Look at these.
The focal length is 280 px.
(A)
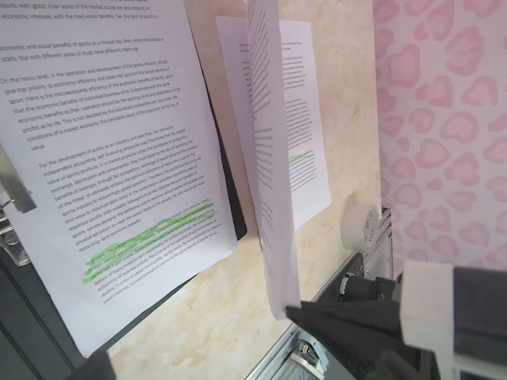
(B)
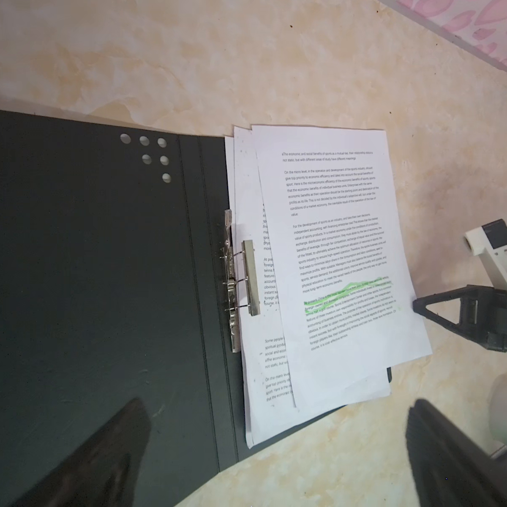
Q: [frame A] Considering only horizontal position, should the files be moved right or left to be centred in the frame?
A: right
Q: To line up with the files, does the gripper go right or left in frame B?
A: right
